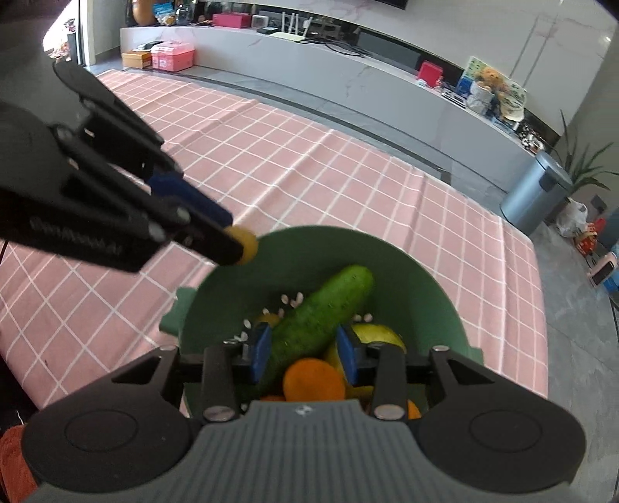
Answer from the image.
Operator: is the point at (419, 134) more distant from the lens than the long green cucumber at (317, 321)
1) No
2) Yes
Robot: 2)
Operator: Tell me the distance between the point at (115, 236) and the long green cucumber at (317, 321).
1) 23.8 centimeters
2) 14.6 centimeters
Robot: 2)
Operator: Tell me how far into the scene the point at (411, 88) sits, measured from the camera.
1) 233.8 centimeters
2) 437.0 centimeters
3) 816.5 centimeters
4) 125.1 centimeters
Robot: 4)
Operator: For my depth test, please say which of the point at (115, 236) and the point at (424, 289) is the farther object.
1) the point at (424, 289)
2) the point at (115, 236)
Robot: 1)
Operator: If I'm looking through this camera, how far away is the point at (162, 238)?
1) 38.6 centimeters
2) 4.5 centimeters
3) 9.3 centimeters
4) 18.9 centimeters
Robot: 3)
Operator: Which of these two is further from the camera: the point at (243, 149), the point at (227, 283)?
1) the point at (243, 149)
2) the point at (227, 283)
Robot: 1)
Operator: How far do you reckon the point at (419, 134) is from the point at (227, 283)?
1) 158.1 centimeters
2) 334.0 centimeters
3) 35.4 centimeters
4) 74.8 centimeters
Robot: 1)
